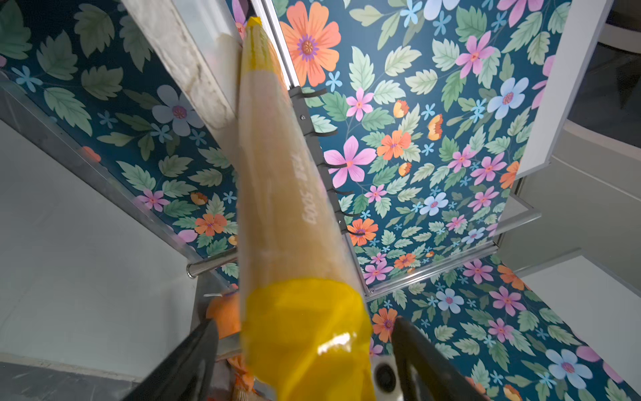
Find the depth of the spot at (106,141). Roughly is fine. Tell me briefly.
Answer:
17 inches.
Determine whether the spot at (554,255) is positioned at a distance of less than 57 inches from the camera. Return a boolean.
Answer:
True
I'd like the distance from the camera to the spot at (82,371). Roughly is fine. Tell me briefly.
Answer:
Approximately 10 inches.
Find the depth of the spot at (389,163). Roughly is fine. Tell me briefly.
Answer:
Looks like 23 inches.
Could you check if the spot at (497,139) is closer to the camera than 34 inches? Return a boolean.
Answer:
True
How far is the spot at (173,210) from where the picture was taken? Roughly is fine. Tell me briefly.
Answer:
Maybe 21 inches.
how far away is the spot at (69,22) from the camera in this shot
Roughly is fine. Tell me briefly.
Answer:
13 inches from the camera.
